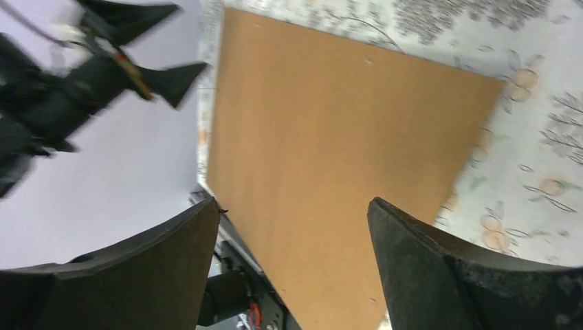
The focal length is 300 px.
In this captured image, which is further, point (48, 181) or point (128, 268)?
point (48, 181)

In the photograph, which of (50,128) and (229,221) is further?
(229,221)

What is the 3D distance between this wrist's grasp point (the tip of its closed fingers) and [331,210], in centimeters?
13.9

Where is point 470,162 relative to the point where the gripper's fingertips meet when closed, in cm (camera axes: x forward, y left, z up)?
(3.0, -10.8, 2.2)

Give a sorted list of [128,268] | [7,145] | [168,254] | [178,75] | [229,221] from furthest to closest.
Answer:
1. [229,221]
2. [178,75]
3. [7,145]
4. [168,254]
5. [128,268]

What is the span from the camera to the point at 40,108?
12.67 inches

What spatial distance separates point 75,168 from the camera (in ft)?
1.768

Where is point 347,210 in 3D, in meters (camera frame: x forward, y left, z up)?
(0.264, -0.047, -0.037)

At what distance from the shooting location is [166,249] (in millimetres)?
90

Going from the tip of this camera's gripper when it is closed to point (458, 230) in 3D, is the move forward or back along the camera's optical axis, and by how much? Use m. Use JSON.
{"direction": "forward", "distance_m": 0.040}

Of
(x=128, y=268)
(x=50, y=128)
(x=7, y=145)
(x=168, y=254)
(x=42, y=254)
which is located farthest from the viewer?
(x=42, y=254)

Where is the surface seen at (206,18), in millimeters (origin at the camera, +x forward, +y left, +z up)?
(514, 153, 260)

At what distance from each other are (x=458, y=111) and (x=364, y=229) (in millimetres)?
118

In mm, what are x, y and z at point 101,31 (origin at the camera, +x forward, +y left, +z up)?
(299, 196, 139)

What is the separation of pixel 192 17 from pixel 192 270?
59.0 centimetres

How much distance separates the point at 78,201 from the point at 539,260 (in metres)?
0.670

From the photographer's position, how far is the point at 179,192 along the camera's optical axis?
66.3 cm

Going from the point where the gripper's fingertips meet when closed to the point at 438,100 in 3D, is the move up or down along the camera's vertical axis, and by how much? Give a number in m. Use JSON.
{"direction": "up", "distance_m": 0.062}

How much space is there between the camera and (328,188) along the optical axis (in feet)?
0.927

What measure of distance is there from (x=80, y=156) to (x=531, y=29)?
2.111 feet

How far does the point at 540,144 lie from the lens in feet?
0.497

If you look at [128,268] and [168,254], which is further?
[168,254]

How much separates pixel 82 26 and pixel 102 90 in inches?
2.84

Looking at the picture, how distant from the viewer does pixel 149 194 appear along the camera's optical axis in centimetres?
62.7

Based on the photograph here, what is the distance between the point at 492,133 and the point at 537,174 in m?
0.031

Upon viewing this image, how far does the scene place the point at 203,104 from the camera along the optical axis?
1.835 ft

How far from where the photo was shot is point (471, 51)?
173 millimetres
